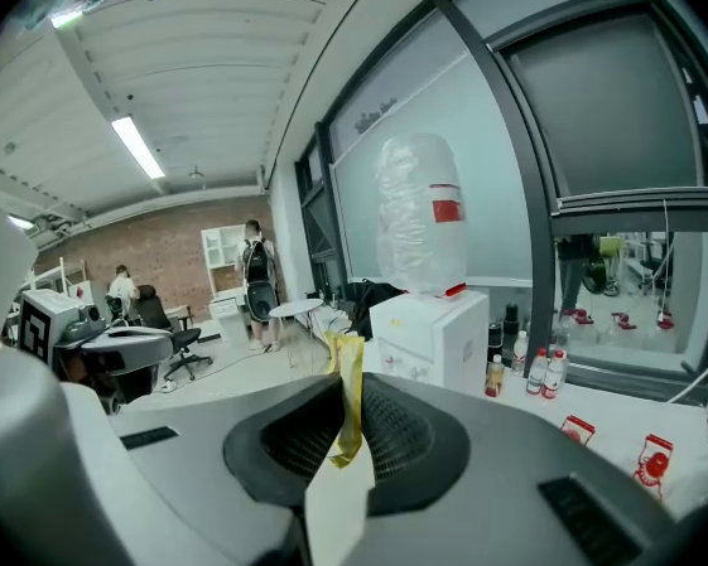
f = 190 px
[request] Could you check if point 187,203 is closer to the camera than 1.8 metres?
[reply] no
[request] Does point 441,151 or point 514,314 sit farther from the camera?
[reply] point 514,314
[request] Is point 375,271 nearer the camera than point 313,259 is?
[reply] yes
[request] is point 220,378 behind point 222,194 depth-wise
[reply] no
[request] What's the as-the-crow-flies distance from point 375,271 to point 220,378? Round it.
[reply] approx. 2.2 metres
